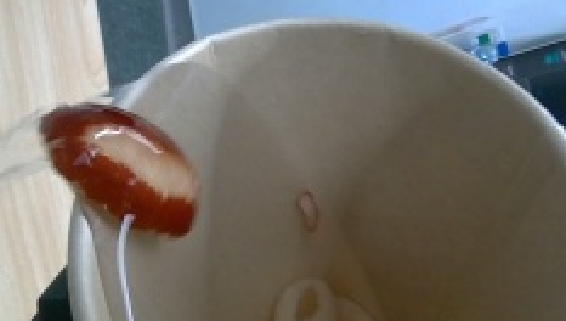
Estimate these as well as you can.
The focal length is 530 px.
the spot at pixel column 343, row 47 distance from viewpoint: 10 cm
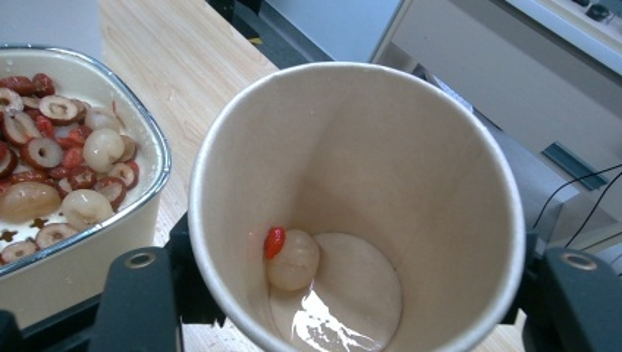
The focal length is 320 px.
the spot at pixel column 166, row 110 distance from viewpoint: 37 cm
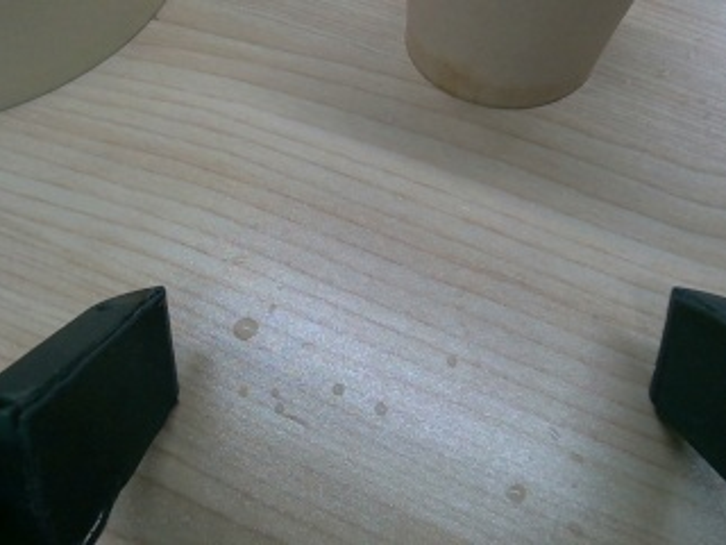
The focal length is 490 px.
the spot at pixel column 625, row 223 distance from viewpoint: 12 cm
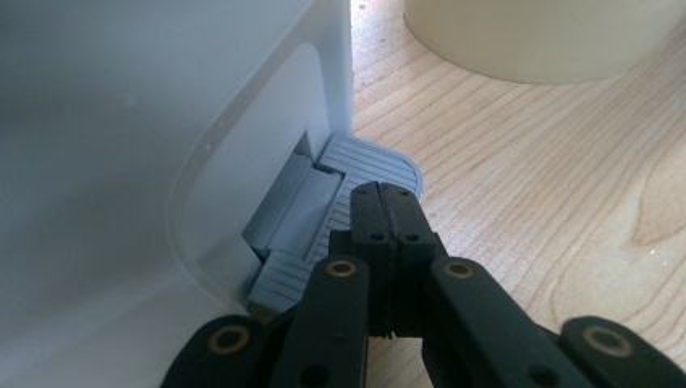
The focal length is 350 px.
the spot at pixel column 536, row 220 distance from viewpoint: 12 cm
